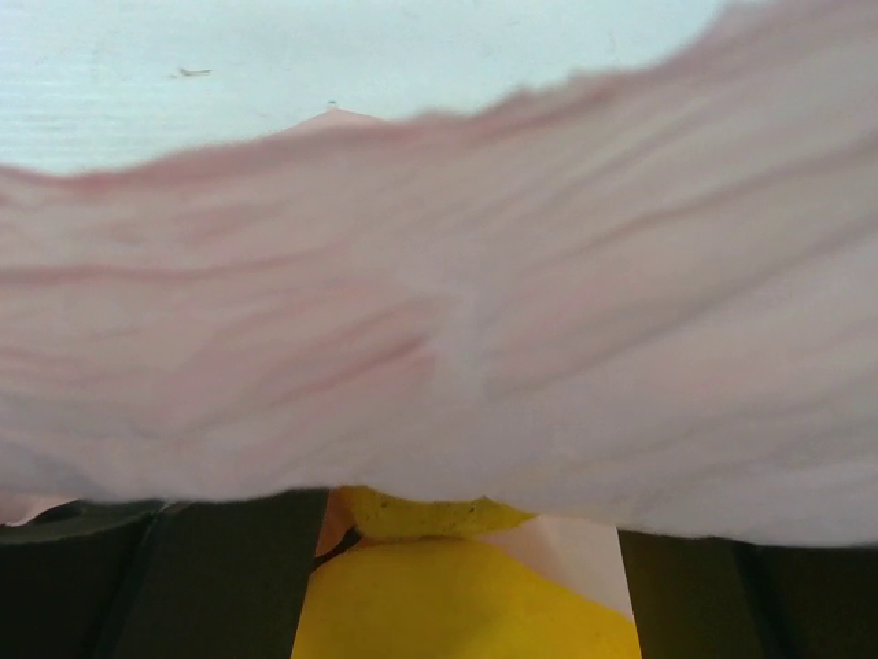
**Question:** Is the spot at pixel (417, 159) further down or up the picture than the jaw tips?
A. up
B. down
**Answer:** A. up

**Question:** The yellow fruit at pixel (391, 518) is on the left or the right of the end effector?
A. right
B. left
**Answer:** B. left

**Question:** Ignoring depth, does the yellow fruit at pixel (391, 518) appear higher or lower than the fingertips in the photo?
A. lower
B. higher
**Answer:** A. lower

